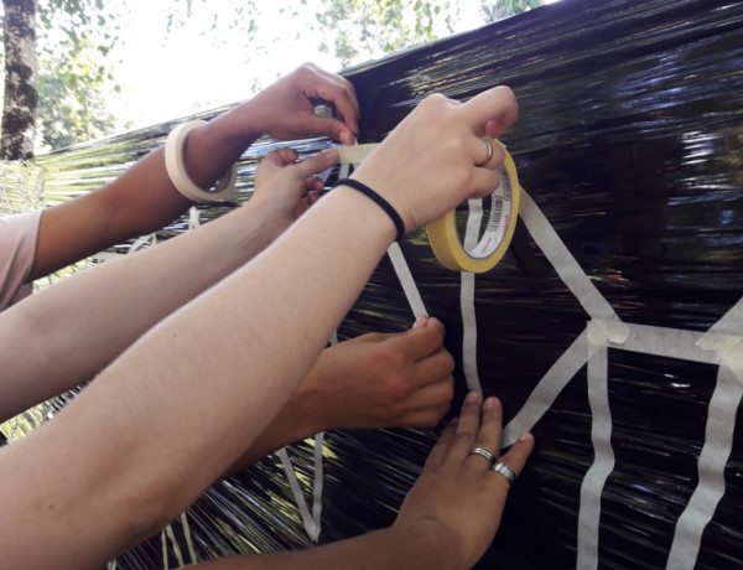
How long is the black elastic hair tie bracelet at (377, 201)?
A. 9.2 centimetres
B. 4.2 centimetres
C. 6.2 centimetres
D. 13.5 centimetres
C
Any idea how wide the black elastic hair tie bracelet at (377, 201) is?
0.6 centimetres
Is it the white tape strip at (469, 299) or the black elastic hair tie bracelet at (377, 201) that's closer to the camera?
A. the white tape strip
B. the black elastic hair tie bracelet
B
